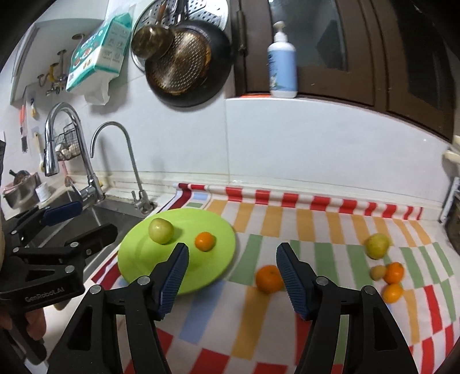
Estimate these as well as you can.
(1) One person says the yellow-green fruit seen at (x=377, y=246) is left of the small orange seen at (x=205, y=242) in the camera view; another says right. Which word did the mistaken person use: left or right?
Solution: Left.
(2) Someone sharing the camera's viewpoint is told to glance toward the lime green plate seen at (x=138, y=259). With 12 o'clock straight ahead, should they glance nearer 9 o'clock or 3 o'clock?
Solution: 9 o'clock.
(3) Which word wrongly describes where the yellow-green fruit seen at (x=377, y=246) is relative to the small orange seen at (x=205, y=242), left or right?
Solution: Left.
